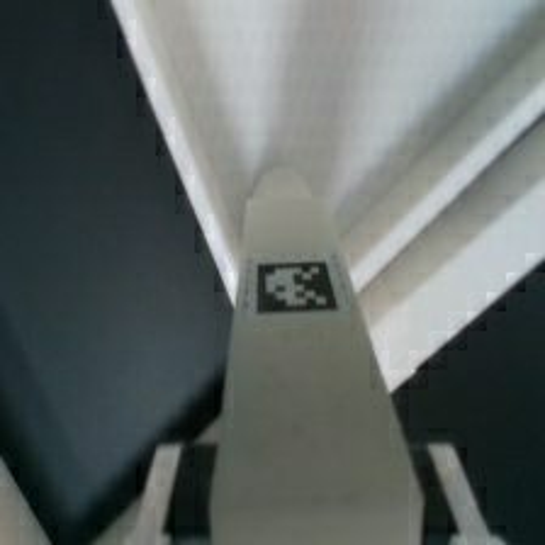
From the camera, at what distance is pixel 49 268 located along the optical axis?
7.20 inches

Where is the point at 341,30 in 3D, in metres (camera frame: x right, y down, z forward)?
(0.028, -0.058, 0.167)

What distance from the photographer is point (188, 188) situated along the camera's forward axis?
15.1cm

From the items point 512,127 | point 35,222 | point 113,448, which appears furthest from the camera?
point 113,448

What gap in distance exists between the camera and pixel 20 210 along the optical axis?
0.177 metres

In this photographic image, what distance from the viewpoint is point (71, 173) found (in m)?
0.175

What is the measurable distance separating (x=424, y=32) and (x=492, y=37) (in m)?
0.031

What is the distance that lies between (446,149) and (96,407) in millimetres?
185

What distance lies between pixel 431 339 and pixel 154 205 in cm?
13.0

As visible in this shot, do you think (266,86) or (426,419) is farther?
(426,419)

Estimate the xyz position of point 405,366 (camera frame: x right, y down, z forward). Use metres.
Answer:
(0.058, 0.025, 0.172)

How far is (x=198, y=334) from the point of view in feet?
0.634

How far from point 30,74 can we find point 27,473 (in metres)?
0.118

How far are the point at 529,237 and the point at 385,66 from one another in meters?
0.073

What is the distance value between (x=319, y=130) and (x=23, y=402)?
0.167m

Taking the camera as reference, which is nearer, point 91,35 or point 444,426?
point 91,35

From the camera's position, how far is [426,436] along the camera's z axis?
212 millimetres

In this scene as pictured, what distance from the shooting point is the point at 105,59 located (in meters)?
0.166

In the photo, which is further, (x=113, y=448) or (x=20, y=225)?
(x=113, y=448)

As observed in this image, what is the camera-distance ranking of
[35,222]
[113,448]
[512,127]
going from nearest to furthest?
[512,127]
[35,222]
[113,448]

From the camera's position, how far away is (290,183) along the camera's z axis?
0.564 ft

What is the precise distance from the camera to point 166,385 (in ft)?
0.650

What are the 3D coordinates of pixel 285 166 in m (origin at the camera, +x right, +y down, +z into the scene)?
(0.004, -0.026, 0.177)
